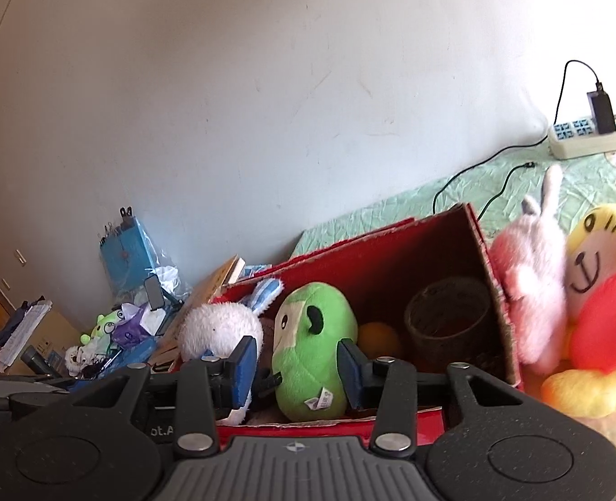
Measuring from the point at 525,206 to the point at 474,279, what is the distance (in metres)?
0.087

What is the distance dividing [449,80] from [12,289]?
242.1 centimetres

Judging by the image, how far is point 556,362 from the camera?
195mm

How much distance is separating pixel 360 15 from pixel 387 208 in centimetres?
37.6

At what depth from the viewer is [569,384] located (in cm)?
16.0

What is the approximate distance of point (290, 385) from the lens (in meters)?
0.240

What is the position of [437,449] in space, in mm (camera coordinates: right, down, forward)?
(24, 37, 52)

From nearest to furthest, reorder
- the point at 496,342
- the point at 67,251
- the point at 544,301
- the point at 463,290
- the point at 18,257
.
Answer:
the point at 544,301 < the point at 496,342 < the point at 463,290 < the point at 67,251 < the point at 18,257

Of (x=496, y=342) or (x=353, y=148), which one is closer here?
(x=496, y=342)

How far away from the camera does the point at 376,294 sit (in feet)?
1.108

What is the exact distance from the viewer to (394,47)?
1.694 ft

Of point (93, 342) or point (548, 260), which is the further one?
point (93, 342)

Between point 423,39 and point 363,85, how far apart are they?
0.147 metres

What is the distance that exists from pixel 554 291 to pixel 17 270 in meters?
2.107

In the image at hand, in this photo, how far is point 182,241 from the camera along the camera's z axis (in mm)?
889

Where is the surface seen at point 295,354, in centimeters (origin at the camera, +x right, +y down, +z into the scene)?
(-1.0, 8.1, 25.3)

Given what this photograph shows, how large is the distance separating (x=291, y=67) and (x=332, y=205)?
0.304 meters

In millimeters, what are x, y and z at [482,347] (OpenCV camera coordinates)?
(145, 79, 245)

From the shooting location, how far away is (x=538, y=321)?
0.626 ft

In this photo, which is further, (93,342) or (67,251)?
(67,251)

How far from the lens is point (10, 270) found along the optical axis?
1390 millimetres

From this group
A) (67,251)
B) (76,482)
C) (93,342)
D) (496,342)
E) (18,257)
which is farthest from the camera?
(18,257)

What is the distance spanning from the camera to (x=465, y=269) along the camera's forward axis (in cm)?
29.4
